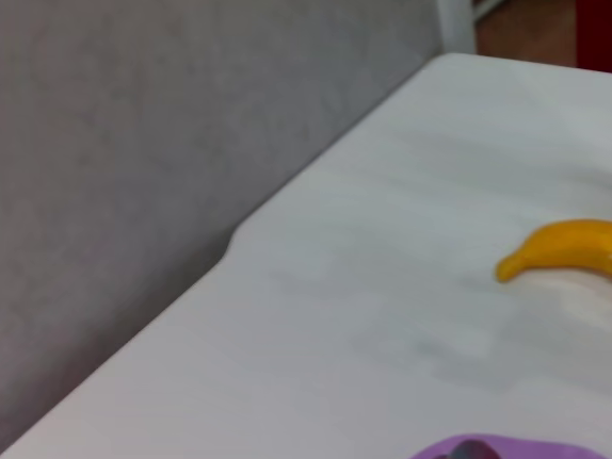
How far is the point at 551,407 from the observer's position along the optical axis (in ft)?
1.424

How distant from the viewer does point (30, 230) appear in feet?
1.703

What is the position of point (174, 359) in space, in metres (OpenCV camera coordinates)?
(-0.113, 0.112, 0.562)

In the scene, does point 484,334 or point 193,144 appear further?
point 193,144

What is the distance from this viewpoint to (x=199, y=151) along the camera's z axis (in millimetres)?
603

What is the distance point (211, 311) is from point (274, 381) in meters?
0.111

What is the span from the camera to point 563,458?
40.1 centimetres

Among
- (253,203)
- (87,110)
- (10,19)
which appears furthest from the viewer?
(253,203)

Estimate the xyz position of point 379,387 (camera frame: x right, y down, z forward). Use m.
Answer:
(0.054, 0.117, 0.483)

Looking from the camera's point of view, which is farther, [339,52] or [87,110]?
[339,52]

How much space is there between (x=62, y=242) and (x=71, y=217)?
0.072 ft

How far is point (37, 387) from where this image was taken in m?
0.574

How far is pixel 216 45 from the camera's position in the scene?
1.892ft

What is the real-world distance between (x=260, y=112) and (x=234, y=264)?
15.2cm

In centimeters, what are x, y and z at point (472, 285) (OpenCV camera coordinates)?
(13.6, 4.6, 53.1)

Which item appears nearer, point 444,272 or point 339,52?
point 444,272

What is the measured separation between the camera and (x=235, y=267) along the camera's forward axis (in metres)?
0.630

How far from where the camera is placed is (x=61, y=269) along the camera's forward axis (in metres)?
0.548

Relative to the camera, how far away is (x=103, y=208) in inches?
21.75

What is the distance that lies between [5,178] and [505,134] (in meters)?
0.470

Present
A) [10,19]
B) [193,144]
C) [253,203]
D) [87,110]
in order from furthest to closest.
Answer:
[253,203], [193,144], [87,110], [10,19]

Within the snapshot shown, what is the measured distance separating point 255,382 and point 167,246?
0.168 metres

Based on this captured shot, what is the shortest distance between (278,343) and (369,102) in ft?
1.081
